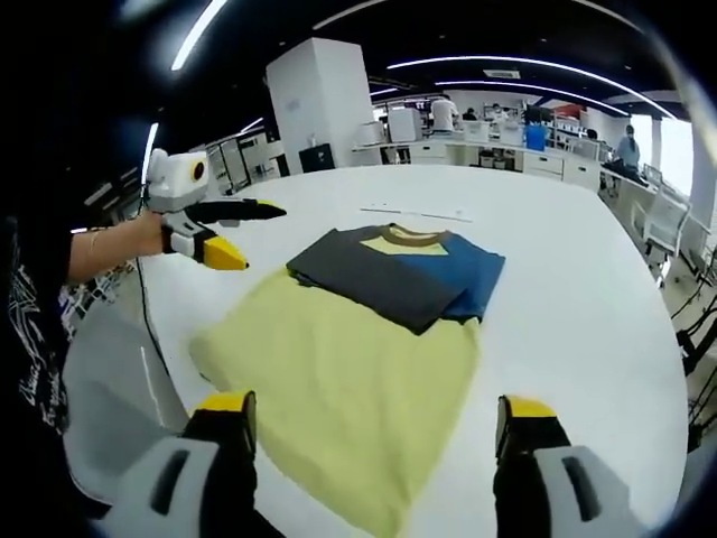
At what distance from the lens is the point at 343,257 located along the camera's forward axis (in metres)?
0.405

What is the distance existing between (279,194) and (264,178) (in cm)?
546.1

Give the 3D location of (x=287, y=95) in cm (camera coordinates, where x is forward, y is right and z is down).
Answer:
(222.2, -111.9, -254.1)

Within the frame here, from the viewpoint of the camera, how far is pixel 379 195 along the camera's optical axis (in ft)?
2.232

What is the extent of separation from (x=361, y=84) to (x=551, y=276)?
3550mm

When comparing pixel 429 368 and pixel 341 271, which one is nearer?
pixel 429 368

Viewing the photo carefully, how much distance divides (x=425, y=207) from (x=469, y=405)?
1.566 feet

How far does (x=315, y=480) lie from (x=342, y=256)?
341 mm

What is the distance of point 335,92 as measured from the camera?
2.159 m

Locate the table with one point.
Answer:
[583, 291]

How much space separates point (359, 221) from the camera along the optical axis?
0.537m

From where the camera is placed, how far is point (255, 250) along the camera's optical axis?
0.524 meters

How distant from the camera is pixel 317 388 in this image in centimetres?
21.7

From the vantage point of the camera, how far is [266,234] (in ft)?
1.961

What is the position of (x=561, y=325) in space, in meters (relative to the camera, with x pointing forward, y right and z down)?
(0.213, 0.229, 0.047)

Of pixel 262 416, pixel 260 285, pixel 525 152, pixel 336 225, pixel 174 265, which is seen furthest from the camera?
pixel 525 152

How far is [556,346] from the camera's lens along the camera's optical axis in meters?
0.194

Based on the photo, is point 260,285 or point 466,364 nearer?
point 466,364
